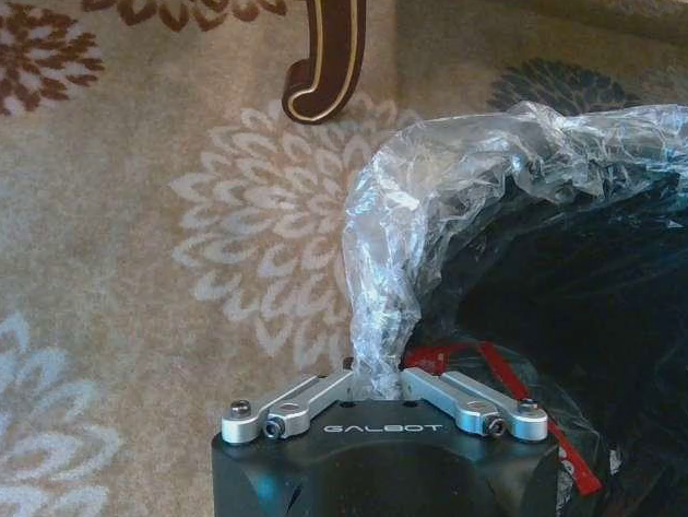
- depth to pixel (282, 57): 695 mm
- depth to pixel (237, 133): 602 mm
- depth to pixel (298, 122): 634 mm
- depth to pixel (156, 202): 524 mm
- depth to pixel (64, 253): 472 mm
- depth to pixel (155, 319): 457 mm
